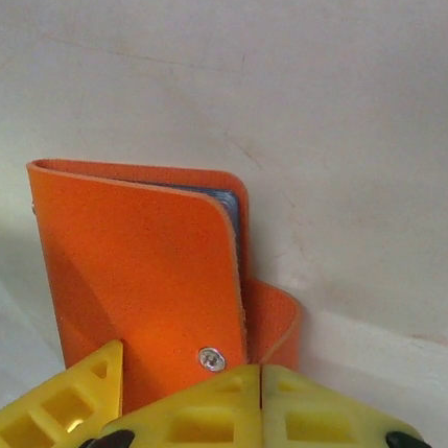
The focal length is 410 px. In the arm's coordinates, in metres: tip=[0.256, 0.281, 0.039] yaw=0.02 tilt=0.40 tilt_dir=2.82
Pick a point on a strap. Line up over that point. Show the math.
Strap: at (277, 323)
Spot straight below the gripper: (284, 346)
Gap right in the picture ≈ -0.004 m
Gap up in the picture ≈ 0.003 m
Picture right, in the arm's axes = (cos(yaw), sin(yaw)) = (cos(0.02), sin(0.02)) = (1.000, 0.020)
Picture up, in the arm's axes = (-sin(yaw), cos(yaw)) = (-0.020, 1.000)
Move = gap right × picture right + gap up × picture up = -0.004 × (1.000, 0.020) + 0.003 × (-0.020, 1.000) = (-0.004, 0.003) m
New position = tip + move = (0.256, 0.281) + (-0.004, 0.003) = (0.252, 0.284) m
Distance to move = √((-0.004)² + 0.003²) = 0.005 m
Lined up already (within 0.02 m)? 0.005 < 0.02, so yes
